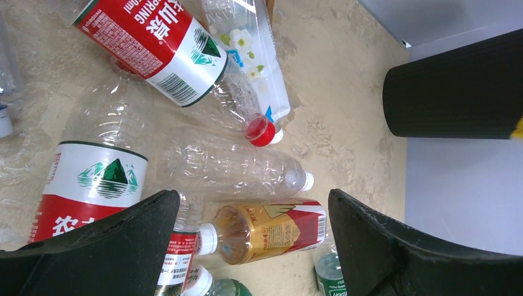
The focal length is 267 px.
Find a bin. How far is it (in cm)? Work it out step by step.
Position in the image: (457, 92)
Opposite edges: (452, 50), (452, 137)
Apparent size = 137 - 50 = 87 px
Real size ~ 18.7 cm
Depth = focal length * real size / apparent size = 267 * 18.7 / 87 = 57.4 cm
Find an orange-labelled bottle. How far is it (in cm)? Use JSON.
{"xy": [272, 230], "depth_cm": 29.3}
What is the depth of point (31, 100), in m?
0.20
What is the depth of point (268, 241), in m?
0.29
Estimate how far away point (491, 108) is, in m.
0.50
